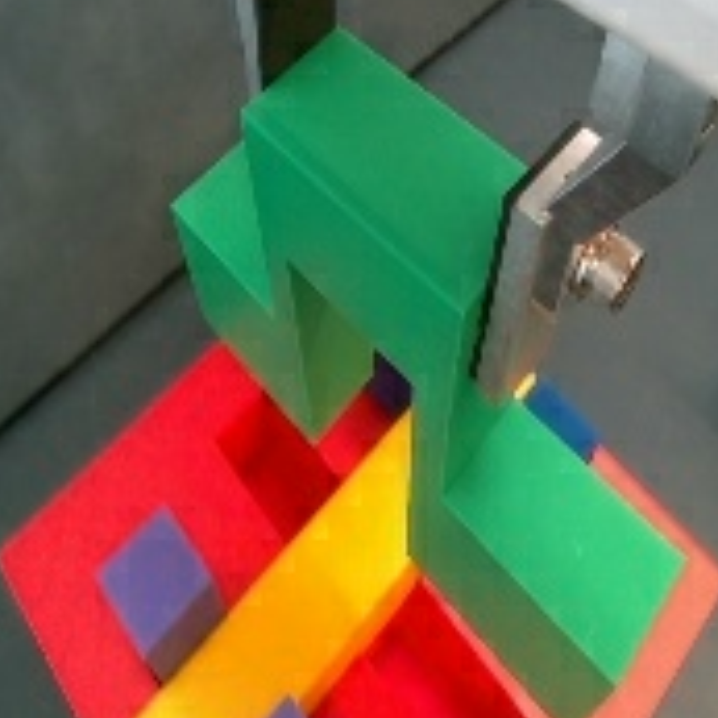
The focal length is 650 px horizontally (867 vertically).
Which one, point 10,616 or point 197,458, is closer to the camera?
point 197,458

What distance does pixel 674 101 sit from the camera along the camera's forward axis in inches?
3.50

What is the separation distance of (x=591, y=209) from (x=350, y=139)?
0.059m

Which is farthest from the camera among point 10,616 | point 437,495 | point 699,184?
point 699,184

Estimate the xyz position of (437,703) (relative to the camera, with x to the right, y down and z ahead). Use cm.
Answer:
(3.7, 12.2, 30.4)

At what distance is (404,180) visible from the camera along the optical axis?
5.42 inches

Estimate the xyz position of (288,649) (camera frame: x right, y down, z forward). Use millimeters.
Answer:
(-26, 81, 240)

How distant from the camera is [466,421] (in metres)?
0.156

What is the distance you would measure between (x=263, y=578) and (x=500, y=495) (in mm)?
116

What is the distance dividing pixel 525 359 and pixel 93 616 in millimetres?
220

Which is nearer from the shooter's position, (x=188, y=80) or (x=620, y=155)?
(x=620, y=155)

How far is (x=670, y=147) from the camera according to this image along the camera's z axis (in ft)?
0.302

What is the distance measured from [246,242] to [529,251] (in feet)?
0.394

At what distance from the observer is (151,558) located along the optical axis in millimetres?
227

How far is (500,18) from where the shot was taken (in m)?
0.532

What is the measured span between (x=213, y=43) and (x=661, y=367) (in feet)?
1.034

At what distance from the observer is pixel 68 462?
364 millimetres

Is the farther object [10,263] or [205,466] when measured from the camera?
[10,263]

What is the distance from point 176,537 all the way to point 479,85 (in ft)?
1.218

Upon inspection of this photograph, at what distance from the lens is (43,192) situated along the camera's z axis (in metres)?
0.370

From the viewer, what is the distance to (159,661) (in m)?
0.226

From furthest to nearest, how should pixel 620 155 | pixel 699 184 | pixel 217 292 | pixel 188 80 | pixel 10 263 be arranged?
pixel 699 184
pixel 188 80
pixel 10 263
pixel 217 292
pixel 620 155

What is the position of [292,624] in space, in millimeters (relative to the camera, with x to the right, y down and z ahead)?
(-25, 76, 244)
